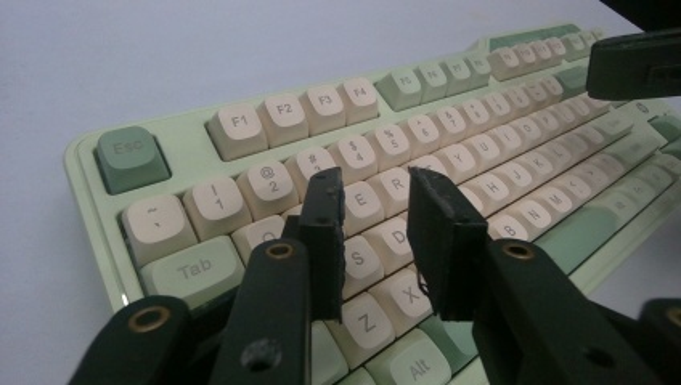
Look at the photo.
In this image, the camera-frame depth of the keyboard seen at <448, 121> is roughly 164 mm.
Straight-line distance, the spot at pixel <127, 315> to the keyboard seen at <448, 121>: 148 mm.
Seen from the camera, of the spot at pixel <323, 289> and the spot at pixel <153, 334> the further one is the spot at pixel <323, 289>.
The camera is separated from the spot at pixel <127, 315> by 56 mm.
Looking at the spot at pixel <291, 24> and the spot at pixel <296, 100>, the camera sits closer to the spot at pixel <296, 100>.
